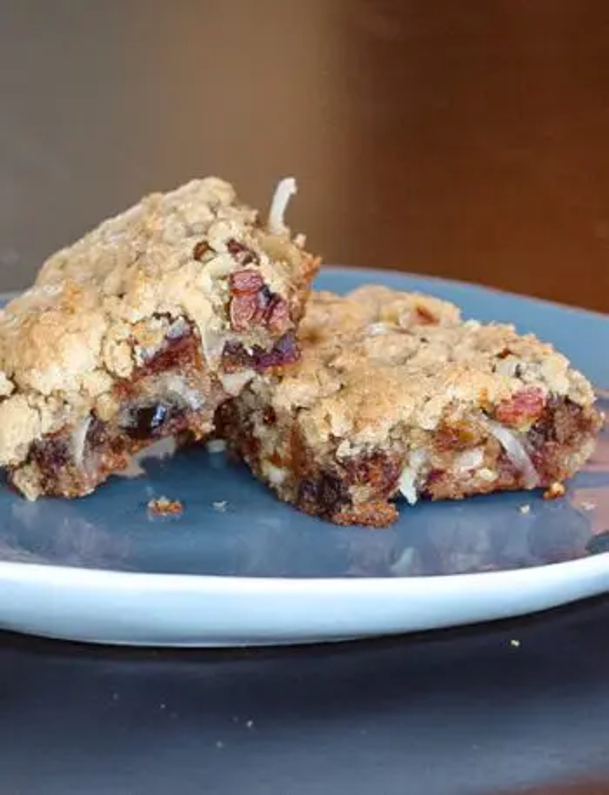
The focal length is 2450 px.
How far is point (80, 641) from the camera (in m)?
0.435
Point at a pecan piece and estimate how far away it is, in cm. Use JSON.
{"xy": [521, 407], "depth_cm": 47.0}
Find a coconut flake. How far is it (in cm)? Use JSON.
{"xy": [515, 453], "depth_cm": 47.3}
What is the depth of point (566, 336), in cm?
53.9
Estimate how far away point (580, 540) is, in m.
0.458
